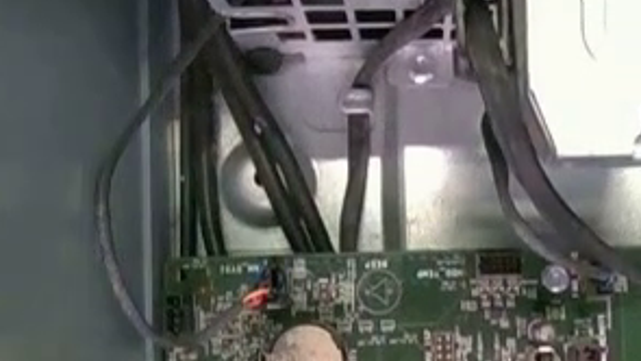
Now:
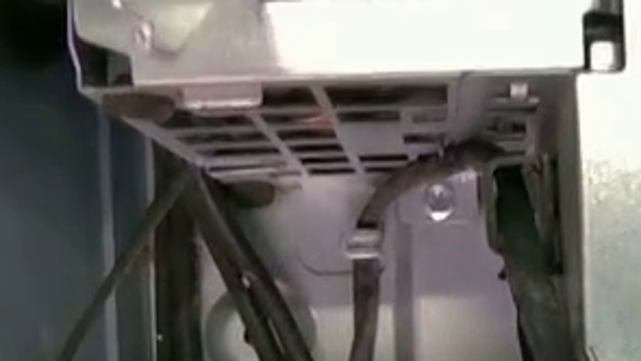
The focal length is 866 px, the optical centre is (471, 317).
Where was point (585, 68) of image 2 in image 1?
out of view
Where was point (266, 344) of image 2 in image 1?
[274, 184]
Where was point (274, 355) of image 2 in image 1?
[281, 193]
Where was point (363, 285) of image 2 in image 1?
[357, 138]
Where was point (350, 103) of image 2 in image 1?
out of view
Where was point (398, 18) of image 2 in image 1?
out of view
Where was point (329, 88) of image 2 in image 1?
out of view
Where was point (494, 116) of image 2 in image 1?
out of view
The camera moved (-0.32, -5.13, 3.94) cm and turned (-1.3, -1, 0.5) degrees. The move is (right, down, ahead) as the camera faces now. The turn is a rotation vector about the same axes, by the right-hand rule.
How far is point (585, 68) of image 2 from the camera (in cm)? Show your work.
Same point in image 1: out of view, so can't triangulate
Estimated depth: about 12.9 cm
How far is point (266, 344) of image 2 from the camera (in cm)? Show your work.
Same point in image 1: (274, 184)
Lens distortion: small
Corrected for the turn = (274, 184) rotated by (1.3, 1, -0.5) degrees = (288, 166)
Parallax in y = 166 - 344 = -178 px
Pixels from centre = 166 - 317 = -151 px
Depth = (focal length * move down - pixels from centre * move ahead) / parallax = (866 * (-5.13) - (-151) * 3.94) / (-178) = (-4442.58 - (-594.94)) / (-178) = -3847.64 / (-178) = 21.6 cm
